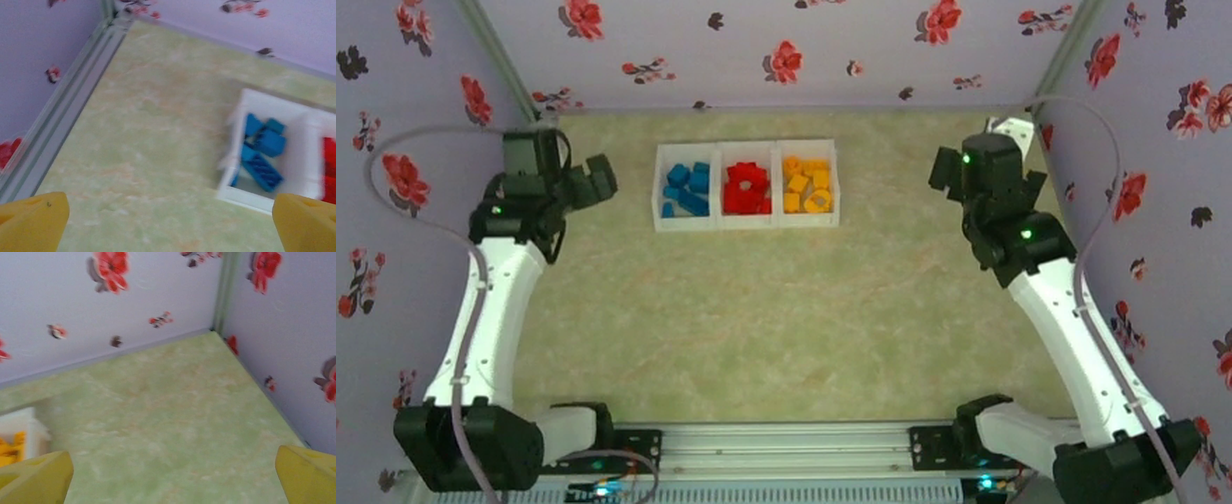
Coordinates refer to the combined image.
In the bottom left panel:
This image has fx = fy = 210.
the yellow lego at [9, 449] depth: 383 millimeters
side shift to align with the yellow lego at [9, 449]: 305 millimeters left
